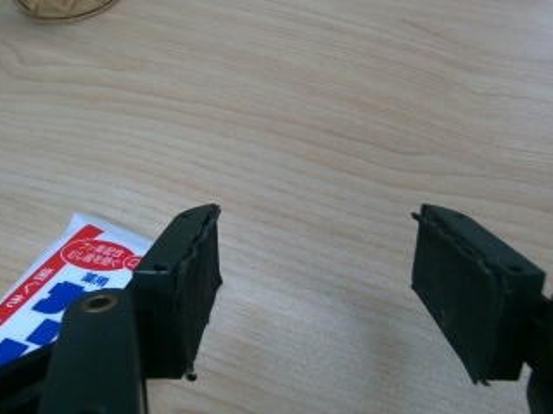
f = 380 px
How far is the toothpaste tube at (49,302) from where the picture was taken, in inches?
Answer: 4.6 in
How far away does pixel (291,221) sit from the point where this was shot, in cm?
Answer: 15.1 cm
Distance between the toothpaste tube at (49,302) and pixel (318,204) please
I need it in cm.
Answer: 10.0 cm
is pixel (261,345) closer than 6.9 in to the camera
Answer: yes
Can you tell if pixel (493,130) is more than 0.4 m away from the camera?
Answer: no
